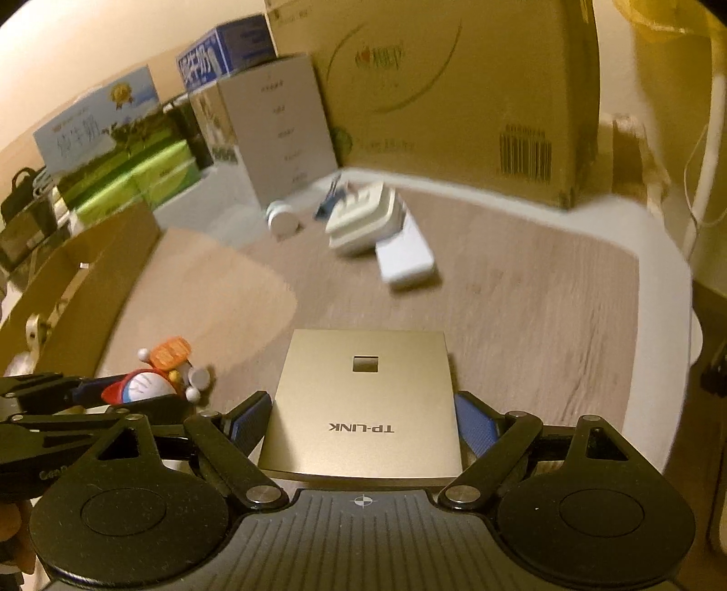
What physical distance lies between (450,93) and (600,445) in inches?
12.90

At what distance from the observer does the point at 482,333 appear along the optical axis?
0.21m

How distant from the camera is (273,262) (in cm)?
31.2

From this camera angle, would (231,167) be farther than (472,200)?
Yes

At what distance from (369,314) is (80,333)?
27.6 centimetres

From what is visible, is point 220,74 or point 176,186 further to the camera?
point 176,186

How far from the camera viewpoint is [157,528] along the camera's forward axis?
0.133ft

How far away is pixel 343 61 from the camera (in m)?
0.32

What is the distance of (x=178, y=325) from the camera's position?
27.6cm

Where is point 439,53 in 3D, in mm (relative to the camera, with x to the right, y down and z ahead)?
(73, -251, 250)

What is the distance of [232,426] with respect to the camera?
0.317 ft

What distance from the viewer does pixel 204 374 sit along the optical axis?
21.8 centimetres

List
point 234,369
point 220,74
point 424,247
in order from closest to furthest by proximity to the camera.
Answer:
point 234,369 < point 424,247 < point 220,74

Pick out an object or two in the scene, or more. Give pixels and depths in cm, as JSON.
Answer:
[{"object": "gold TP-LINK box", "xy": [364, 404], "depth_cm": 13.4}]

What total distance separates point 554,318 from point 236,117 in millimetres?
380

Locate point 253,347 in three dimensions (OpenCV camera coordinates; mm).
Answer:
(-80, 24, 238)

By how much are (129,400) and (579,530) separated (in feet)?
0.69

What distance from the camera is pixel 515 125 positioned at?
0.844 ft
